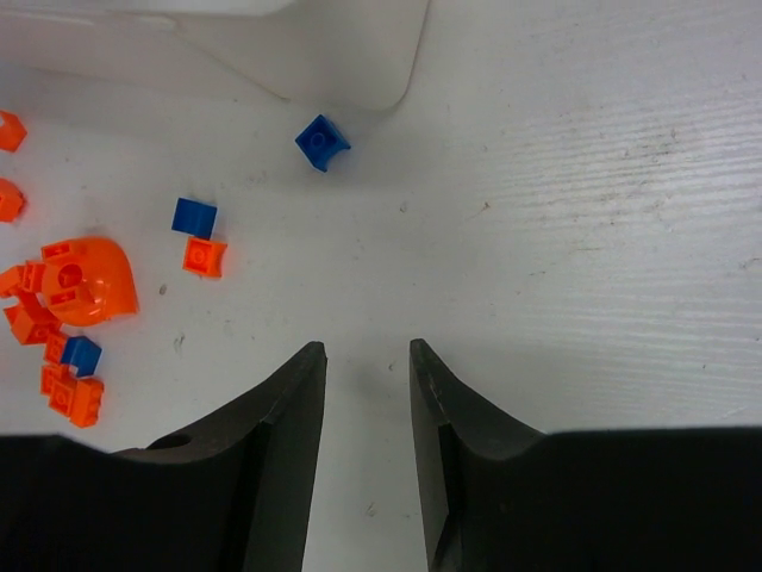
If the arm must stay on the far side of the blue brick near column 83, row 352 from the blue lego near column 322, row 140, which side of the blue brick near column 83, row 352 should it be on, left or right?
Left
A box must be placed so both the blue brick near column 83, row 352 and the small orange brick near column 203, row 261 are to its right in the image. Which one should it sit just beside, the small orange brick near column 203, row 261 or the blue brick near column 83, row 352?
The blue brick
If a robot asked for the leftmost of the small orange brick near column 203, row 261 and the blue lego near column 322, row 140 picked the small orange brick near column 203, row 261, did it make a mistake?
No
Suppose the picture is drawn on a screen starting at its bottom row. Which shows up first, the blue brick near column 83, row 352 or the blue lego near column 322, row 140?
The blue brick
